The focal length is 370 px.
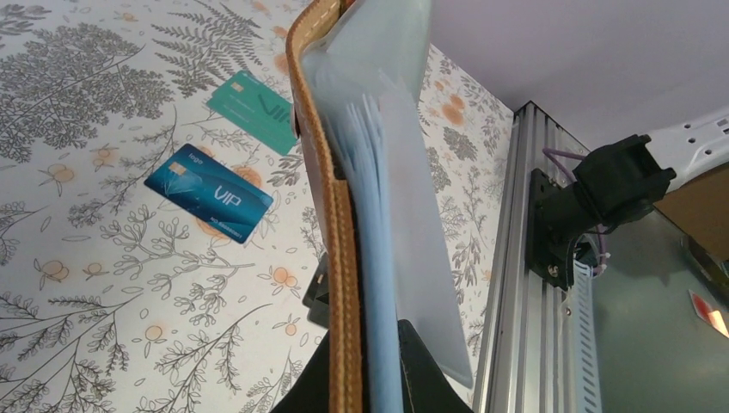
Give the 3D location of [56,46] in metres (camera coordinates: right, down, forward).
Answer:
(-0.245, -0.126, 0.291)

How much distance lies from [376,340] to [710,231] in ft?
3.301

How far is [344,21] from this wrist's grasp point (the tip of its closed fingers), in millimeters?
87

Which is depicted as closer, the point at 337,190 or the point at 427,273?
the point at 337,190

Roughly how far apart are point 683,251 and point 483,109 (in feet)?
1.714

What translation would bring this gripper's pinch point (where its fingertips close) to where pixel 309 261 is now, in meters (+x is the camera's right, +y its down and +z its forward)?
(-0.049, 0.012, 0.214)

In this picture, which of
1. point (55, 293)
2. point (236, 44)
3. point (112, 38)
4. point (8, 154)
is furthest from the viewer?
point (236, 44)

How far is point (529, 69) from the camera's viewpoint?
0.691 metres

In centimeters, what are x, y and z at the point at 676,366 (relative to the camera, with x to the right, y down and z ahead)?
(42.8, 22.3, 50.9)

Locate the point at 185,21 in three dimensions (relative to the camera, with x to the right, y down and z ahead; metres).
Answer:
(-0.184, -0.186, 0.374)

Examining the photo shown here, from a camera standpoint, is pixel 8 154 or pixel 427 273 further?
pixel 8 154

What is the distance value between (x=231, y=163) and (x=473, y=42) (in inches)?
21.77

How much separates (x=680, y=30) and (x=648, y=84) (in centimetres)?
9.1

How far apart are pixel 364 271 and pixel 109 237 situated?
0.242 meters

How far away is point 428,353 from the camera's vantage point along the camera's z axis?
7.2cm

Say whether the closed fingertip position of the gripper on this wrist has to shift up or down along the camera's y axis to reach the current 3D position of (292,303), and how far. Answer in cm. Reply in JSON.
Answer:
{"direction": "down", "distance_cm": 4.0}

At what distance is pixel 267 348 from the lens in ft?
0.848

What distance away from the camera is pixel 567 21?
24.46 inches

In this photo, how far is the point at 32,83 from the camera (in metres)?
0.268

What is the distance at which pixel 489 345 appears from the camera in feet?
1.197

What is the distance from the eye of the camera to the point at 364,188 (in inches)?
2.87

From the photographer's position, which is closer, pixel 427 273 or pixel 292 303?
pixel 427 273

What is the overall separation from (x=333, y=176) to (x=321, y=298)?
0.789 feet

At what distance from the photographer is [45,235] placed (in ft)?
0.741

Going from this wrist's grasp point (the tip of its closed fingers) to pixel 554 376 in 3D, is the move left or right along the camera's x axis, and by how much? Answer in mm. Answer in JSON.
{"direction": "right", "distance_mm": 194}

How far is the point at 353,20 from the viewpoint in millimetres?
104

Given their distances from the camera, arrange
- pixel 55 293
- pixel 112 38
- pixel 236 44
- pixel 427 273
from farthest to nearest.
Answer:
pixel 236 44
pixel 112 38
pixel 55 293
pixel 427 273
